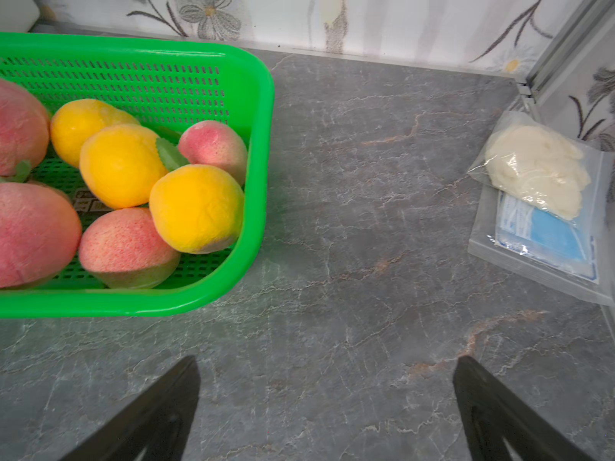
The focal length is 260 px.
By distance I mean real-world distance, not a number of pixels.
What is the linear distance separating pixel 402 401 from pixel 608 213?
1.159 feet

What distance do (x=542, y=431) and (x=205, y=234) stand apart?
21.1 cm

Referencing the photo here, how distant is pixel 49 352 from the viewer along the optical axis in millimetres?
257

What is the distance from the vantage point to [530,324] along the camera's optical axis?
0.866 feet

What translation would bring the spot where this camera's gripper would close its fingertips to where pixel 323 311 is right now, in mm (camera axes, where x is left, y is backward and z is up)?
(-10, -175, -29)

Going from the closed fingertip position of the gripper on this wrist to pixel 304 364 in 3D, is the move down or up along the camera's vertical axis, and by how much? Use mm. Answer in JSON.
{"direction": "down", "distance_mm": 70}

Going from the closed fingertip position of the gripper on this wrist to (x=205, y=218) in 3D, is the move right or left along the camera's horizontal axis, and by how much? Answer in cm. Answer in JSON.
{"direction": "left", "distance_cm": 8.7}

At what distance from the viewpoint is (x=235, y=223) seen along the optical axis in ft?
0.737

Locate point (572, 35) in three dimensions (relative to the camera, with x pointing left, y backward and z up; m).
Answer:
(-0.439, -0.396, 0.303)

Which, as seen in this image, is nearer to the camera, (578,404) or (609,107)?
(578,404)

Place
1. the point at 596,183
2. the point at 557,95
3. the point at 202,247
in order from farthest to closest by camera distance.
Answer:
the point at 557,95, the point at 596,183, the point at 202,247

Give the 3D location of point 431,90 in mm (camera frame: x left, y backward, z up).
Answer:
(-208, -418, 220)

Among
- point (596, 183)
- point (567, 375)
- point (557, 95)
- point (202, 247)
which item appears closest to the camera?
point (202, 247)

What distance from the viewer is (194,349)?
256mm

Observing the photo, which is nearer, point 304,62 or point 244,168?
point 244,168

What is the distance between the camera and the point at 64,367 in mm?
252

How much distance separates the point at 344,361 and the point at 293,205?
0.172 meters

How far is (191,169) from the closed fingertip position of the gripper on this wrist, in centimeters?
18.6

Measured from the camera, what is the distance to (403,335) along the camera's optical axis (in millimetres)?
261

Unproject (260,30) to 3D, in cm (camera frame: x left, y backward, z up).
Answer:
(8.2, -45.8, 33.0)

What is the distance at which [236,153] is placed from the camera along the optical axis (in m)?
0.274

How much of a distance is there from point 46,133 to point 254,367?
28.4cm

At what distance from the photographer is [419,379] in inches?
9.61

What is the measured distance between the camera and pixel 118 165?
0.742 ft

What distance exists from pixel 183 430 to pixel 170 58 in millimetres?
327

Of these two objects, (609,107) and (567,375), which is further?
(609,107)

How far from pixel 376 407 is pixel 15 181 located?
366 mm
